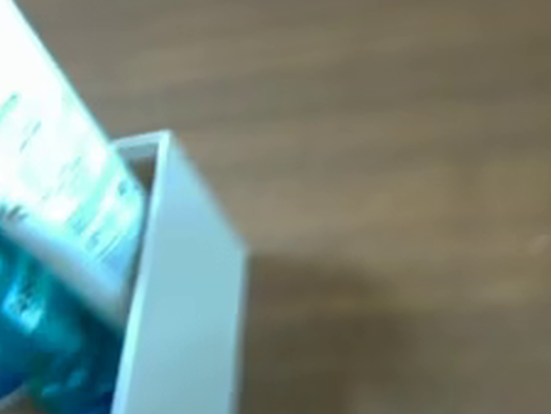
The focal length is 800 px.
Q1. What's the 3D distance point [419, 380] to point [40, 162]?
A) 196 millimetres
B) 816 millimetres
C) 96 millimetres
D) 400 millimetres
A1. A

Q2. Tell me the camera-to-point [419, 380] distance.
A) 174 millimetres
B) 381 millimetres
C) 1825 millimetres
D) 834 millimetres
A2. B

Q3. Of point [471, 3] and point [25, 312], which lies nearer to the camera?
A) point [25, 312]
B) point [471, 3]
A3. A

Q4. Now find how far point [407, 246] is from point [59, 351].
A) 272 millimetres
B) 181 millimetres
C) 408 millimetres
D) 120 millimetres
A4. B

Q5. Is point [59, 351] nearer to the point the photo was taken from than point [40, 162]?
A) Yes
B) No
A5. B

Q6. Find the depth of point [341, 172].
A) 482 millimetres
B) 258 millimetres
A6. A

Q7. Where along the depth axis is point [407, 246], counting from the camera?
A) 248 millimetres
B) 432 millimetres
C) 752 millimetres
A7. B

